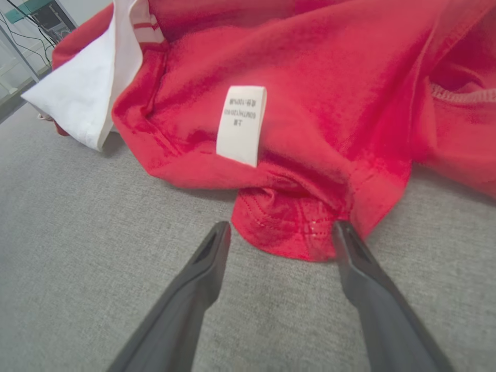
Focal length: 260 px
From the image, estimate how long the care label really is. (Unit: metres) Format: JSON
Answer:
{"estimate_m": 0.031}
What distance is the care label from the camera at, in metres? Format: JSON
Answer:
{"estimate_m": 0.107}
